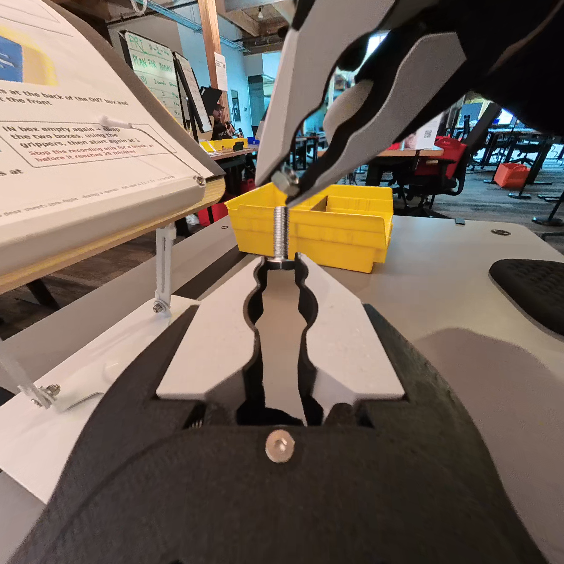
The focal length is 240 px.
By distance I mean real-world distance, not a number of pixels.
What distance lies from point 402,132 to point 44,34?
322 millimetres

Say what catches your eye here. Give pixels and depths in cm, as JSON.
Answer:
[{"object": "bolt", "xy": [280, 231], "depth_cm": 13.5}, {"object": "yellow bin", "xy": [335, 238], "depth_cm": 39.0}, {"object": "nut", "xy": [282, 183], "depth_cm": 12.8}, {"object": "pale grey bench", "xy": [442, 274], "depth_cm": 39.8}]

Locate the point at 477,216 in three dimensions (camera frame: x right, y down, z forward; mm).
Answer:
(2229, -748, 2698)

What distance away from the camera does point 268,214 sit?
0.414m

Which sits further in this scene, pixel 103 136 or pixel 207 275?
pixel 207 275

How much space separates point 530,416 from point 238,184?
11.688 ft

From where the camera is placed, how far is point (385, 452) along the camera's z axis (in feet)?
0.158

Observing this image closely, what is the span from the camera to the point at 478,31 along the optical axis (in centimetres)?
9.8

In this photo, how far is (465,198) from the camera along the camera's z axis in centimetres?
329.3

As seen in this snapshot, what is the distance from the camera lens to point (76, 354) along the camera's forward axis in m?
0.275

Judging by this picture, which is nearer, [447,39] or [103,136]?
[447,39]

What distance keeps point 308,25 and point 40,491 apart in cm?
31.9

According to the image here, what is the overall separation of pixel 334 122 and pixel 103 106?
0.220 metres

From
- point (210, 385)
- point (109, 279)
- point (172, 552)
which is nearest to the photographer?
point (172, 552)

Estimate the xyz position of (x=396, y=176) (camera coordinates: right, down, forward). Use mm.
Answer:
(1012, -931, 2098)

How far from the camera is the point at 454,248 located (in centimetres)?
47.7

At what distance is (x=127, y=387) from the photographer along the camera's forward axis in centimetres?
6.4

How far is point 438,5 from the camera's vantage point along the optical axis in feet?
0.308
